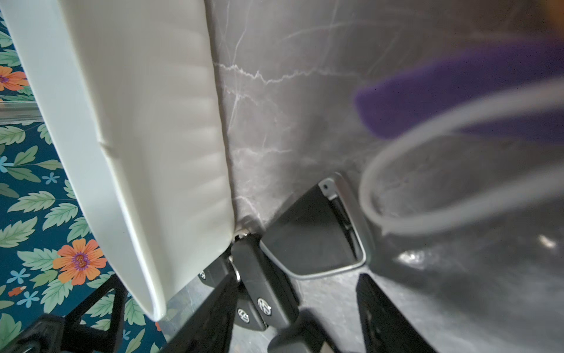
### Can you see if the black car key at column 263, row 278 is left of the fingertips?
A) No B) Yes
B

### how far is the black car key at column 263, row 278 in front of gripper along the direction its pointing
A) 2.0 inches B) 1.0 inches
B

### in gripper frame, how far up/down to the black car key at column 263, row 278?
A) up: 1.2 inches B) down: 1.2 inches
B

